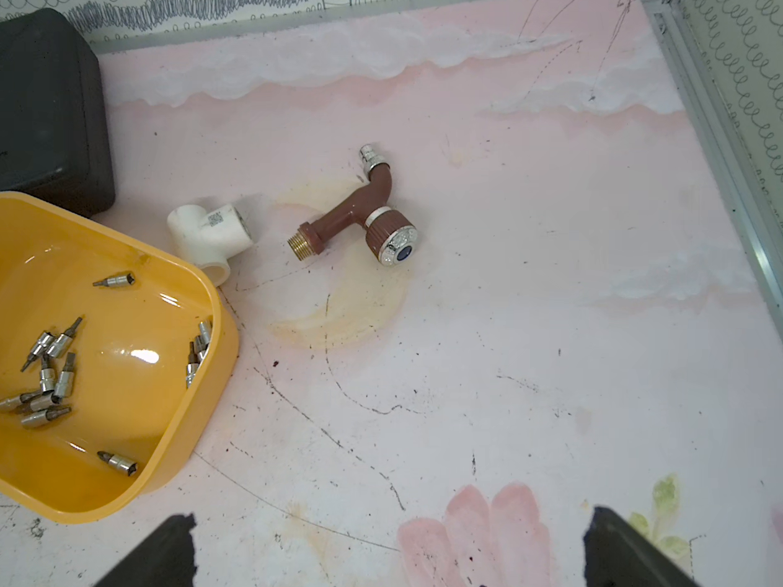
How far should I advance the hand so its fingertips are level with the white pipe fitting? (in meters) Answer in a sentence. The white pipe fitting is 0.254 meters ahead.
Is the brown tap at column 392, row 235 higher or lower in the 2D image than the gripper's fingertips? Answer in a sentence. In the 2D image, the brown tap at column 392, row 235 appears higher than the gripper's fingertips.
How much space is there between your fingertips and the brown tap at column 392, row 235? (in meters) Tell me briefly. 0.245 meters in a straight line.
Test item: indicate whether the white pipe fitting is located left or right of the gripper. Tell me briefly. left
